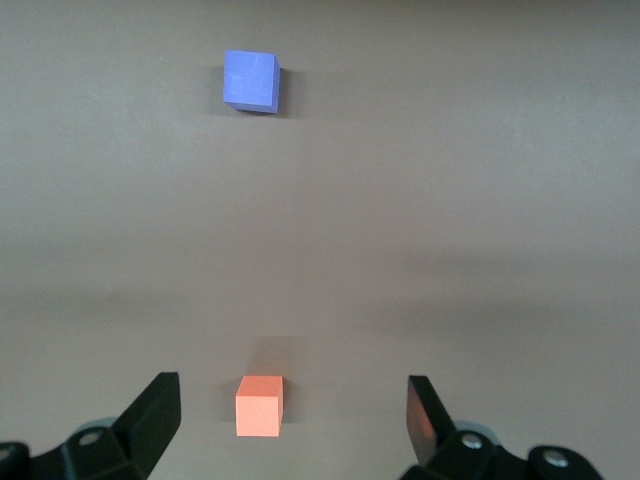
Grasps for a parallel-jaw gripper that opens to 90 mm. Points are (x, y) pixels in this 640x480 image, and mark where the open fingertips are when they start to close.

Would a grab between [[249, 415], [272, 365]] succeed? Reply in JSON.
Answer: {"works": false, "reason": "finger_hits_object"}

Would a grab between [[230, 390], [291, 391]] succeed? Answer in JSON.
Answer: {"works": true}

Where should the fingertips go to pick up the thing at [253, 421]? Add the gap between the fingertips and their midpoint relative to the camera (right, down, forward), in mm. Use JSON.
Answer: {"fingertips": [[234, 403], [288, 404]], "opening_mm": 81, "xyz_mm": [-92, 243, 576]}

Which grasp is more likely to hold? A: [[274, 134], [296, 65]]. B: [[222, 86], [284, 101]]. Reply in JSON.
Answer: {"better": "B", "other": "slips"}

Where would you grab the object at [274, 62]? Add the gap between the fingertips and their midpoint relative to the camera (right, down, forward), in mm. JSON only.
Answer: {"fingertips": [[222, 81], [284, 87]], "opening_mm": 81, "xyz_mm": [-89, -202, 498]}

